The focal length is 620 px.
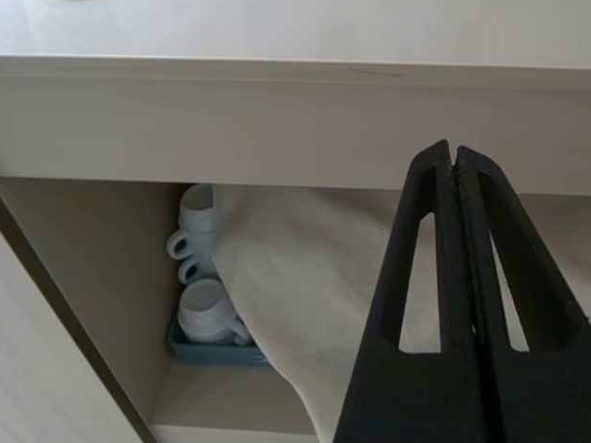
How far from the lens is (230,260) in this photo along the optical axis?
72.0cm

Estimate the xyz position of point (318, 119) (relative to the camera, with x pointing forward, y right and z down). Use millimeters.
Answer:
(386, 15, -65)

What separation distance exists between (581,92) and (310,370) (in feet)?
1.548

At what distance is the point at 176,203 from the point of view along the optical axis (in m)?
0.802

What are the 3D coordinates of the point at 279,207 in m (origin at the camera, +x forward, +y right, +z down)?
(0.705, -0.015, -0.017)

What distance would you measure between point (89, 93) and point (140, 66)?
46 millimetres

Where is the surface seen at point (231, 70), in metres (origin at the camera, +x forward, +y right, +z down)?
(0.372, -0.036, -0.090)

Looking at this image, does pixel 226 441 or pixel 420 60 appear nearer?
pixel 420 60

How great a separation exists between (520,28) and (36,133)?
0.327 m

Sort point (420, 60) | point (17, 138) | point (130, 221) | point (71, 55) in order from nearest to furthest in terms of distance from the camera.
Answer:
point (420, 60) < point (71, 55) < point (17, 138) < point (130, 221)

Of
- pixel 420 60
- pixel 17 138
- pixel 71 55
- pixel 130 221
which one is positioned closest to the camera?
pixel 420 60

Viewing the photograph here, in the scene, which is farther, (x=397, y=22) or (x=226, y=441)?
(x=226, y=441)

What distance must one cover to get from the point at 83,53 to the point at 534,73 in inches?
10.47

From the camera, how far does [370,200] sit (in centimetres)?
69.0

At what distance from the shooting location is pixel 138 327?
73.2cm

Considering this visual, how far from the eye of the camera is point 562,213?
2.030ft

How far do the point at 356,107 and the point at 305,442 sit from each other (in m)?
0.490

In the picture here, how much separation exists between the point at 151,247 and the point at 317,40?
0.441 m

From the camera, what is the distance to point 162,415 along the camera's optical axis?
77.2cm

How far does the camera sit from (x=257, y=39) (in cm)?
38.0

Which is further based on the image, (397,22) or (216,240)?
(216,240)

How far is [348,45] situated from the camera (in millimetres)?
364

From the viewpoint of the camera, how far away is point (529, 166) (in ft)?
1.252
